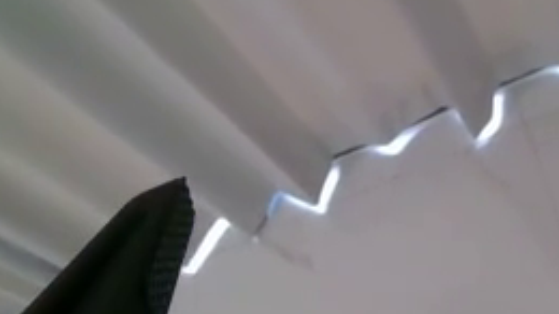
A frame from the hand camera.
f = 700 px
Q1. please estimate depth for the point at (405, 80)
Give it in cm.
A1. The depth of the point at (405, 80) is 135 centimetres.

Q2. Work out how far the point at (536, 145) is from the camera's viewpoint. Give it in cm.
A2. In camera coordinates, the point at (536, 145) has a depth of 132 centimetres.

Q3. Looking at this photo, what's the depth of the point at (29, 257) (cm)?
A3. The picture puts the point at (29, 257) at a depth of 155 centimetres.

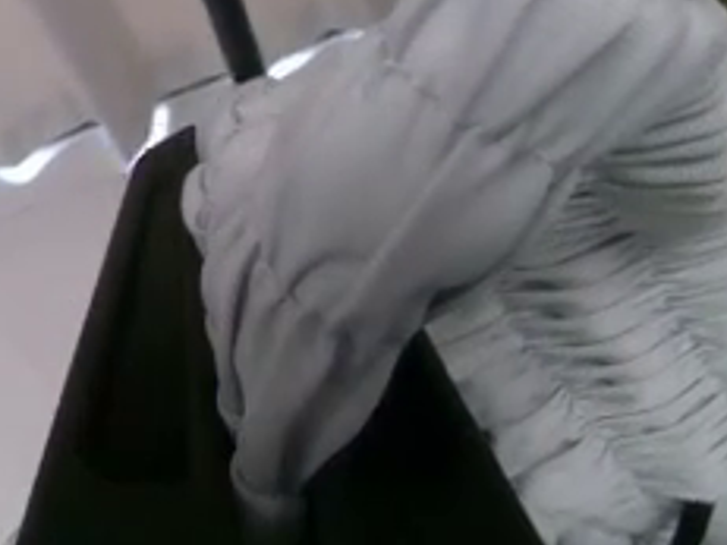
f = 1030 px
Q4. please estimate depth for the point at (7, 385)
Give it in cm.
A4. The depth of the point at (7, 385) is 142 centimetres.

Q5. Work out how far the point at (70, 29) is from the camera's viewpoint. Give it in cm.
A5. In camera coordinates, the point at (70, 29) has a depth of 134 centimetres.

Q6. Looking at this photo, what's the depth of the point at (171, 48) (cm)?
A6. The picture puts the point at (171, 48) at a depth of 151 centimetres.

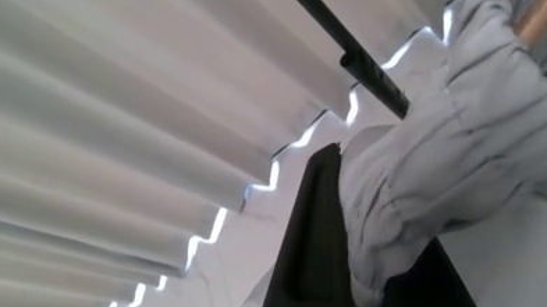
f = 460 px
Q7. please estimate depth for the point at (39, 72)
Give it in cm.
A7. The depth of the point at (39, 72) is 120 centimetres.

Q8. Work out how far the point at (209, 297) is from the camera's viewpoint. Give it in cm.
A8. In camera coordinates, the point at (209, 297) has a depth of 170 centimetres.

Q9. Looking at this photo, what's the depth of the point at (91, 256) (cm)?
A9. The picture puts the point at (91, 256) at a depth of 165 centimetres.

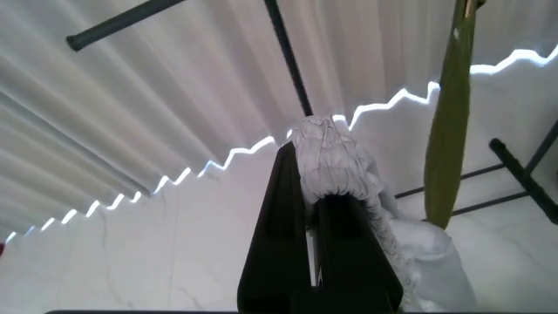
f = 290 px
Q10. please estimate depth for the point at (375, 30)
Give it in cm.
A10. The depth of the point at (375, 30) is 127 centimetres.

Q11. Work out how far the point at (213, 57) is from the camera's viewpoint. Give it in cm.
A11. In camera coordinates, the point at (213, 57) has a depth of 126 centimetres.

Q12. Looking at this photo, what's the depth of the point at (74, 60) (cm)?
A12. The picture puts the point at (74, 60) at a depth of 114 centimetres.

